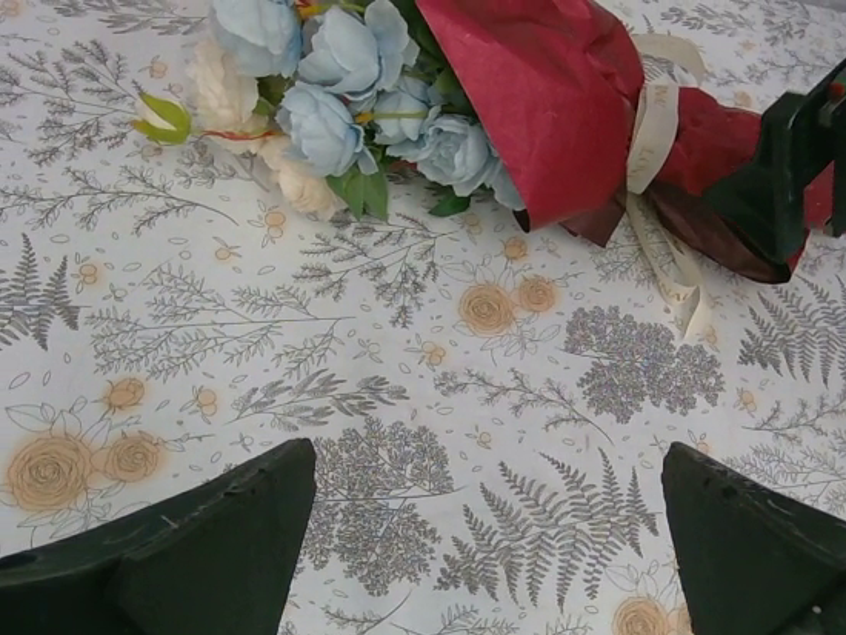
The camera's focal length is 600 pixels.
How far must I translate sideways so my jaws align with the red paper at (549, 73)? 3.3 cm right
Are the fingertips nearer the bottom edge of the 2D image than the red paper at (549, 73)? yes
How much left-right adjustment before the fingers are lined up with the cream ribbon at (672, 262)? 14.2 cm right
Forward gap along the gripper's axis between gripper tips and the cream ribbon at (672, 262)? 29.4 cm
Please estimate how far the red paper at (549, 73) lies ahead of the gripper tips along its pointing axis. 27.2 cm
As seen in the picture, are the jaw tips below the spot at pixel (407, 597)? no
